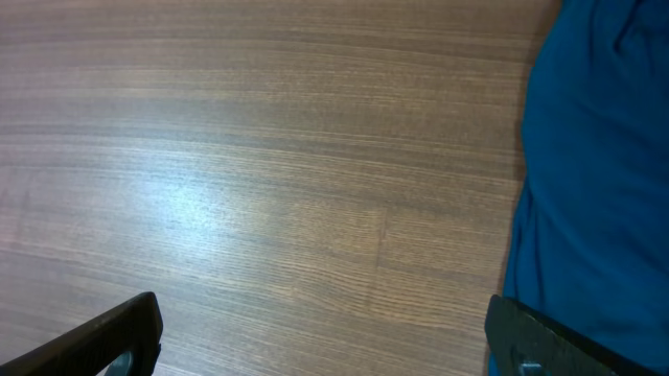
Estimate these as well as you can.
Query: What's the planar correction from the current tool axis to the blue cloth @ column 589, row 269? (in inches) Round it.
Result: right 8; down 4
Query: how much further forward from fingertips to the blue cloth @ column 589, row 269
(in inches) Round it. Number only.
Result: 5
